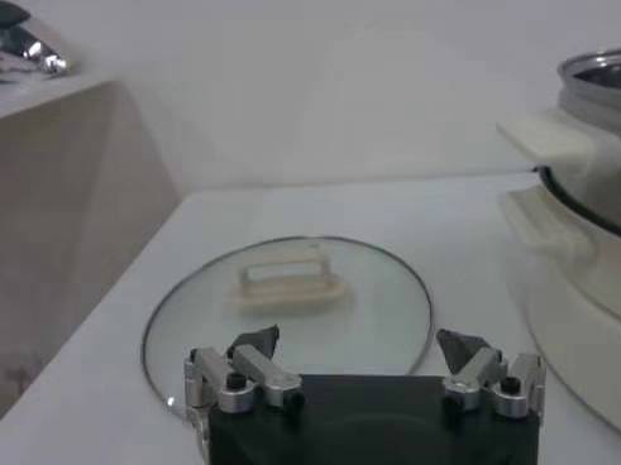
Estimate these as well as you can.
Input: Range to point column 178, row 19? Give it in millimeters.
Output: Measured from the camera, point column 178, row 19 is 598 millimeters away.
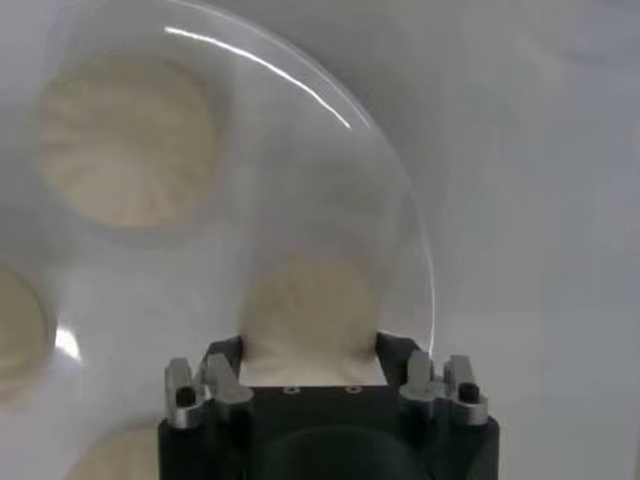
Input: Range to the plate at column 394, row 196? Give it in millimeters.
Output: Measured from the camera, the plate at column 394, row 196 is 234 millimeters away.
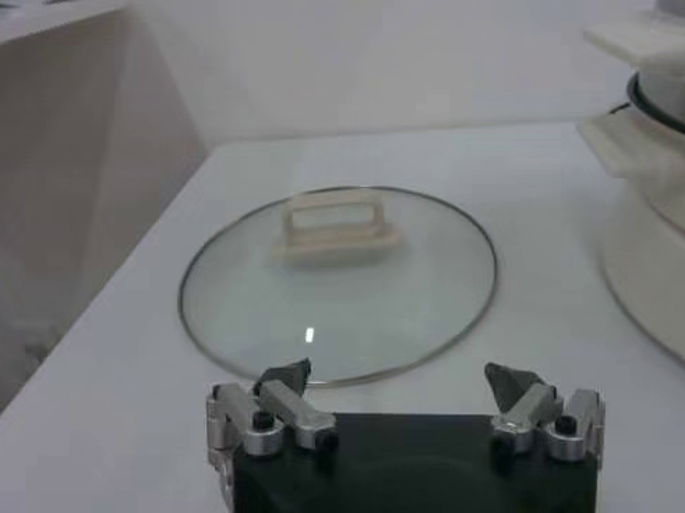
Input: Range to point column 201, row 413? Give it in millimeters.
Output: Measured from the camera, point column 201, row 413 is 310 millimeters away.
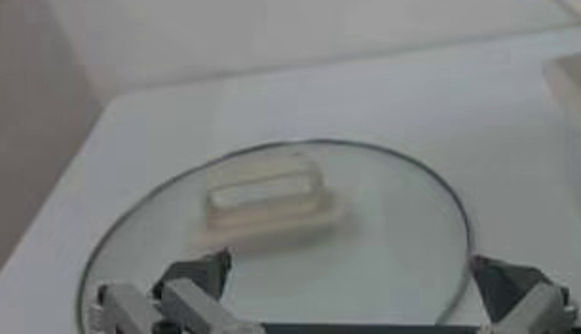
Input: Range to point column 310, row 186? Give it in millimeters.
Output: Measured from the camera, point column 310, row 186 is 426 millimeters away.
